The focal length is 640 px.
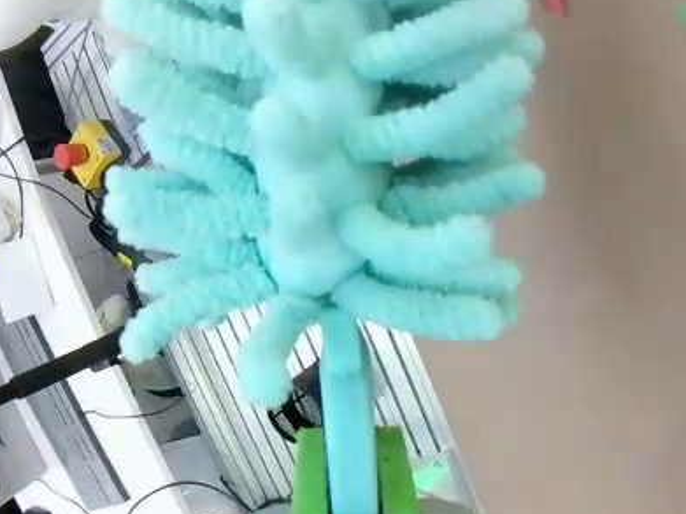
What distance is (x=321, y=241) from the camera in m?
0.107

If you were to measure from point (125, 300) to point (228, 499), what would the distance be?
0.361 m

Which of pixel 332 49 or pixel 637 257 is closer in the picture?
pixel 332 49

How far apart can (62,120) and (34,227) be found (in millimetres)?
230

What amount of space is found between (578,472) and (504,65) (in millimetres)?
526

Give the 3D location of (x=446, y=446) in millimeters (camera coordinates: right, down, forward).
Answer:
(131, 236, 759)

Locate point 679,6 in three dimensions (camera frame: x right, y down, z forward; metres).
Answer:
(0.258, -0.195, 0.411)

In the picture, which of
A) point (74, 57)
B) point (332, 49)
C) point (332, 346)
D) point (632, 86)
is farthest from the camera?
point (74, 57)

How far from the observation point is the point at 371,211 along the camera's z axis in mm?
109

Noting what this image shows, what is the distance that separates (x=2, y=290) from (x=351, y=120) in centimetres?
95.1

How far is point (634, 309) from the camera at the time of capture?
0.483 m

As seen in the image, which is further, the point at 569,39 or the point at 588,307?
the point at 588,307

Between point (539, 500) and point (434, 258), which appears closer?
point (434, 258)

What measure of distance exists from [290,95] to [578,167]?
0.432 meters

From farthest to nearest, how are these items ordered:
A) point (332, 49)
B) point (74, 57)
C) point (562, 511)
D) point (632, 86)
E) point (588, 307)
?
point (74, 57) > point (562, 511) > point (588, 307) > point (632, 86) > point (332, 49)

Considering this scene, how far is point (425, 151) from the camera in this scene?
0.106m

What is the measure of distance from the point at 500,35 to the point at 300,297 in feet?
0.193

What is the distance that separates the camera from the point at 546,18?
46.7cm

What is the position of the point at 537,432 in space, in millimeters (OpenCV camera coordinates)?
(181, 160, 548)

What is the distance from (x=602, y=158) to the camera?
0.470m

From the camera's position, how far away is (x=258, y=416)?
889 mm

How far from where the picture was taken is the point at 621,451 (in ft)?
1.675

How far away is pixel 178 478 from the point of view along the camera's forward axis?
0.940 m
